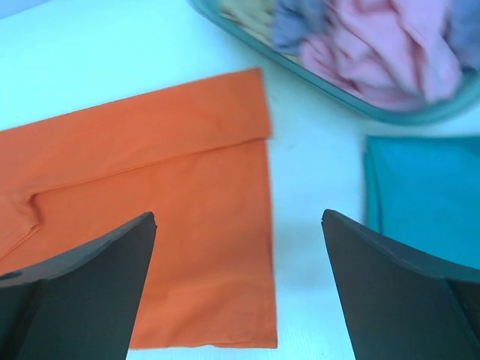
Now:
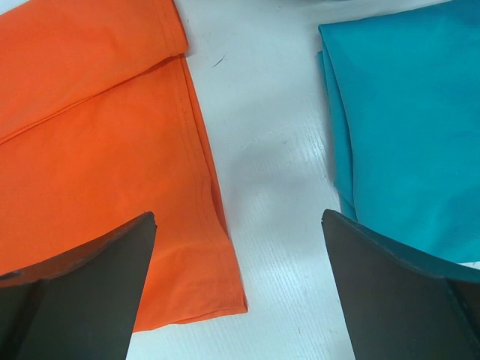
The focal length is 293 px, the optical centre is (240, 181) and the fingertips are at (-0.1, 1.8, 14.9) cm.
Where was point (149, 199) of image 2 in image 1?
[217, 235]
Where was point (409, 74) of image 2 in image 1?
[430, 182]
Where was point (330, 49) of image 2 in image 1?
[374, 153]
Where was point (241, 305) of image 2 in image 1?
[272, 340]
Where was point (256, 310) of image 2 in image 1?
[284, 348]
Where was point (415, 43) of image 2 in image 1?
[437, 161]
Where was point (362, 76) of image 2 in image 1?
[395, 176]
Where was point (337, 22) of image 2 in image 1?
[381, 137]
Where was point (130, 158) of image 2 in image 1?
[210, 202]
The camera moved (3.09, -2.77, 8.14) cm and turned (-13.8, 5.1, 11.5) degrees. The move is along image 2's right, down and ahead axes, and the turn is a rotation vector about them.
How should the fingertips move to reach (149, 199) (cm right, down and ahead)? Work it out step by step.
In image 1: (217, 235)
Lens distortion: small
Corrected for the turn = (217, 235) rotated by (13.8, -5.1, -11.5) degrees = (195, 170)
Disparity in x = 195 − 149 = 46 px
Pixels from centre = 195 − 240 = -45 px
Depth = (focal length × move right − pixels from centre × move ahead) / disparity = (293 × 3.09 − (-45) × 8.14) / 46 = (905.37 − (-366.3)) / 46 = 1271.67 / 46 = 27.6 cm
Right of the camera = (x − centre x) × depth / focal length = (149 − 240) × 27.6 / 293 = -8.6 cm
Down from the camera = (y − centre y) × depth / focal length = (199 − 181) × 27.6 / 293 = 1.7 cm
From the fingertips = (right, down, depth) − fingertips = (-8.6, 1.7, 27.6) − (-0.1, 1.8, 14.9) = (-8.5, -0.1, 12.7) cm
Would the fingertips close on that exact spot? no
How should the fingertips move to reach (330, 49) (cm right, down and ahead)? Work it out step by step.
In image 1: (374, 153)
Lens distortion: small
Corrected for the turn = (374, 153) rotated by (13.8, -5.1, -11.5) degrees = (336, 56)
Disparity in y = 56 − 49 = 7 px, too small to triangulate
Estimated depth ≈ 21.6 cm
Right of the camera = (x − centre x) × depth / focal length = (330 − 240) × 21.6 / 293 = 6.6 cm
Down from the camera = (y − centre y) × depth / focal length = (49 − 181) × 21.6 / 293 = -9.7 cm
From the fingertips = (right, down, depth) − fingertips = (6.6, -9.7, 21.6) − (-0.1, 1.8, 14.9) = (6.7, -11.5, 6.7) cm
Would the fingertips close on that exact spot? no
